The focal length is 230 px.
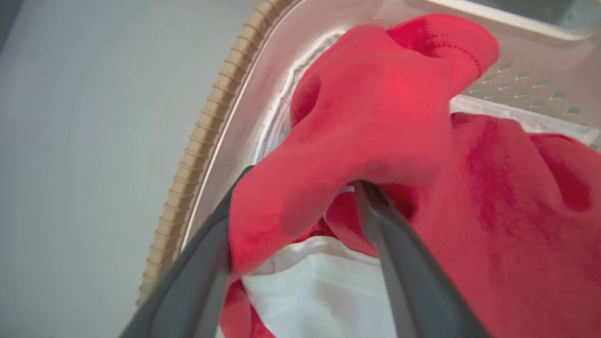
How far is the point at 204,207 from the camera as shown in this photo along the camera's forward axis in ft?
0.415

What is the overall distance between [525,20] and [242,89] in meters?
0.153

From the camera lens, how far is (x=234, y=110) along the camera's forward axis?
120 millimetres

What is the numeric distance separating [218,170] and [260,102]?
0.047 meters

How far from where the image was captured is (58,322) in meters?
0.276

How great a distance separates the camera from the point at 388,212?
78 millimetres

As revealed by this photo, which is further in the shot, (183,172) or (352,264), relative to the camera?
(352,264)

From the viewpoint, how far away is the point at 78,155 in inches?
11.01

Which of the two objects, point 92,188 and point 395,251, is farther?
point 92,188

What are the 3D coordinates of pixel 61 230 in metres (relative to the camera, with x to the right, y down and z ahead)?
(-0.301, 0.079, 0.278)

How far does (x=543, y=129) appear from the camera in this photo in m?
0.152

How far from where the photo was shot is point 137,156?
0.275m

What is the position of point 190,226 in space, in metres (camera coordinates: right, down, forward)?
(-0.056, 0.029, 0.119)

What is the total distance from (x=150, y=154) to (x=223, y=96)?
0.216 metres

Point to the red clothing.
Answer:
(376, 106)

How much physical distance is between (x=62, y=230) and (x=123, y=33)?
0.861 feet

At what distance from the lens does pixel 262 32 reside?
4.50 inches
